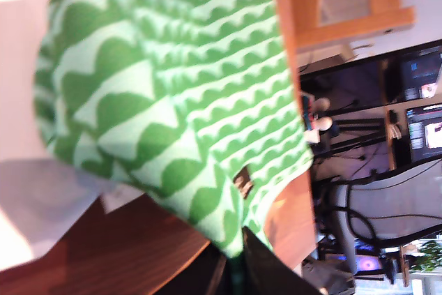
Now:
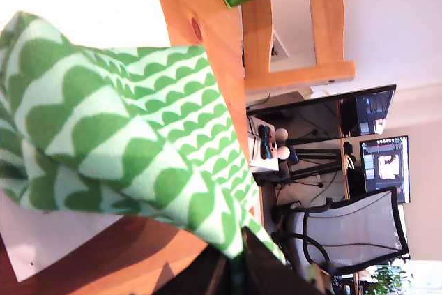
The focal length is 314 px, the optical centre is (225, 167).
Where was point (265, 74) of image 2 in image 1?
[314, 29]
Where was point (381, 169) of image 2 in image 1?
[428, 138]
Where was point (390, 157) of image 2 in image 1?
[440, 124]
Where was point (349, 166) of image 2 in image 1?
[393, 136]
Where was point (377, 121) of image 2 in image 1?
[424, 87]
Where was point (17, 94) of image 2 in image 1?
moved
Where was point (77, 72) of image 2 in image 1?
moved
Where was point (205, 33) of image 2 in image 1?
out of view
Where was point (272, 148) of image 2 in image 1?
[312, 119]
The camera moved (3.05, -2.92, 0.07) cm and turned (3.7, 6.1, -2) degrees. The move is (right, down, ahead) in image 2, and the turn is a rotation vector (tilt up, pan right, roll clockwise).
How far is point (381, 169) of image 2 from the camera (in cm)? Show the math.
Same point in image 1: (428, 138)
Lens distortion: small
With the camera's turn undone = (428, 138) rotated by (-3.7, -6.1, 2) degrees = (383, 166)
Disparity in y = 166 - 169 = -3 px, too small to triangulate
Depth by eye ≈ 314.0 cm
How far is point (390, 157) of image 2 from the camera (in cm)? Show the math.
Same point in image 1: (440, 124)
Lens distortion: small
With the camera's turn undone = (440, 124) rotated by (-3.7, -6.1, 2) degrees = (394, 153)
Disparity in x = 394 - 390 = 4 px, too small to triangulate
Depth by eye ≈ 311.0 cm
